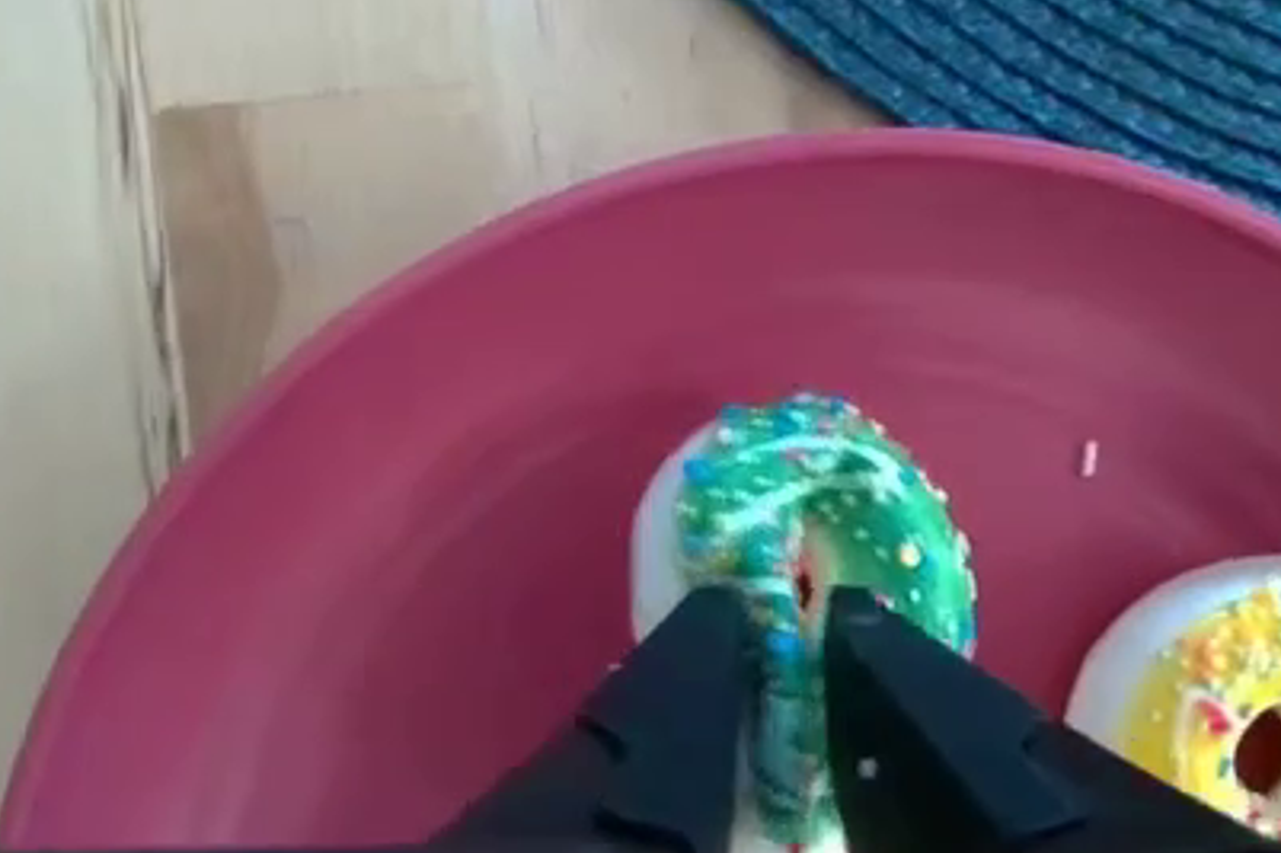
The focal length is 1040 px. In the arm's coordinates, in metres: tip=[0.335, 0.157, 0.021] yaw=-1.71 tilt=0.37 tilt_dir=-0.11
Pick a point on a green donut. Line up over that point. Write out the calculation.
Green donut: pixel (800, 541)
Spot straight below the gripper: (765, 599)
Gap right in the image ≈ 0.002 m
Gap up in the image ≈ 0.009 m
Image right, in the arm's axes = (cos(yaw), sin(yaw)) = (cos(-1.71), sin(-1.71)) = (-0.139, -0.990)
Image up, in the arm's axes = (-sin(yaw), cos(yaw)) = (0.990, -0.139)
Move = gap right * image right + gap up * image up = 0.002 * (-0.139, -0.990) + 0.009 * (0.990, -0.139) = (0.009, -0.003) m
Goal = tip + move = (0.335, 0.157) + (0.009, -0.003) = (0.344, 0.154) m
Distance to move = sqrt(0.009^2 + (-0.003)^2) = 0.009 m
Lined up before the move (within 0.02 m)? 0.009 < 0.02, so yes
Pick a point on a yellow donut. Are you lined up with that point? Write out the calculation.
Yellow donut: pixel (1279, 707)
Spot straight below the gripper: (765, 599)
Gap right in the image ≈ 0.057 m
Gap up in the image ≈ -0.010 m
Image right, in the arm's axes = (cos(yaw), sin(yaw)) = (cos(-1.71), sin(-1.71)) = (-0.139, -0.990)
Image up, in the arm's axes = (-sin(yaw), cos(yaw)) = (0.990, -0.139)
Move = gap right * image right + gap up * image up = 0.057 * (-0.139, -0.990) + (-0.010) * (0.990, -0.139) = (-0.018, -0.055) m
Goal = tip + move = (0.335, 0.157) + (-0.018, -0.055) = (0.317, 0.102) m
Distance to move = sqrt((-0.018)^2 + (-0.055)^2) = 0.058 m
Lined up (within 0.02 m)? 0.058 >= 0.02, so no
